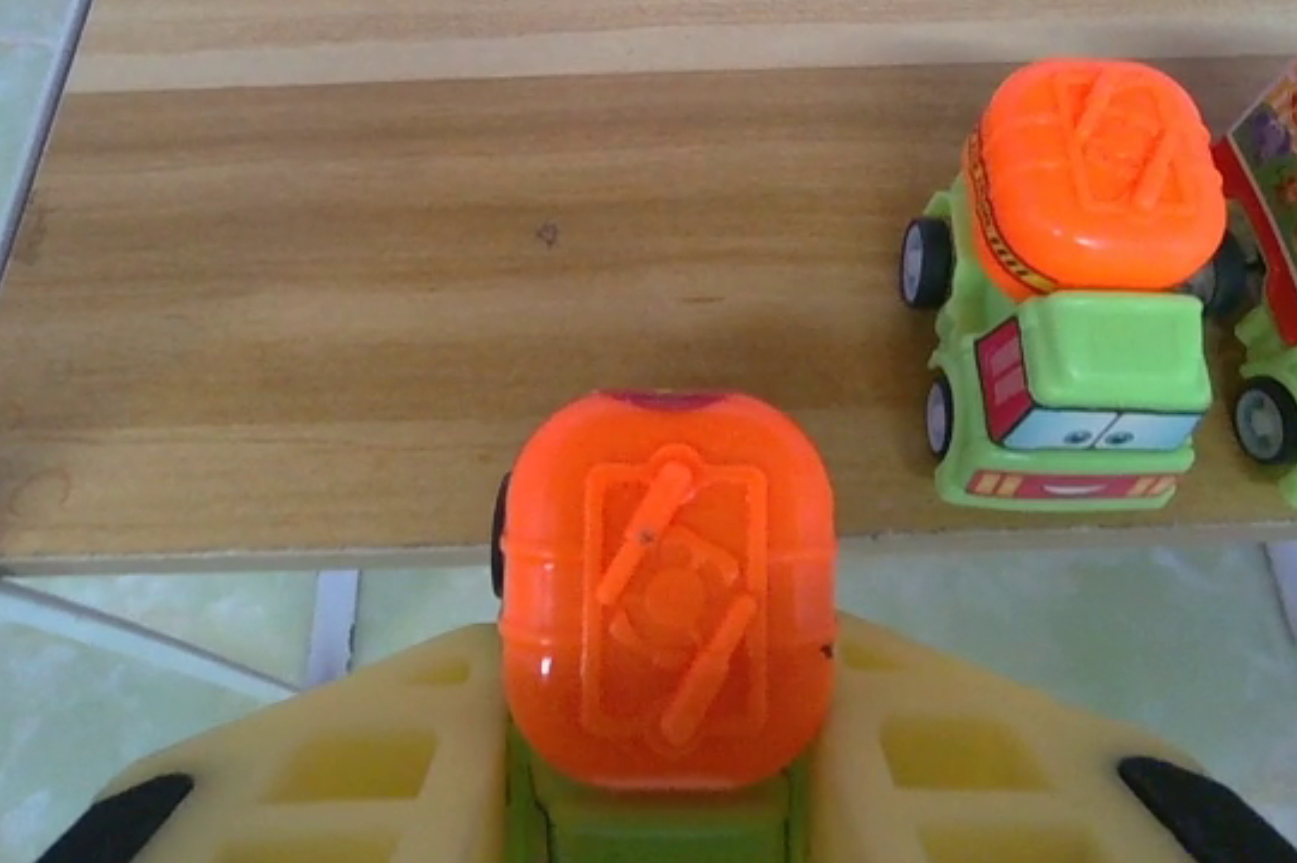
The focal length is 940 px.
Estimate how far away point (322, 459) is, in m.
0.128
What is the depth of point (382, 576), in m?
0.278
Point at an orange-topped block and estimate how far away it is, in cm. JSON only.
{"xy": [667, 602], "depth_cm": 6.3}
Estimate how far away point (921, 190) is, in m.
0.145
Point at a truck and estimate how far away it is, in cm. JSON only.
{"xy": [1068, 262], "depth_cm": 10.3}
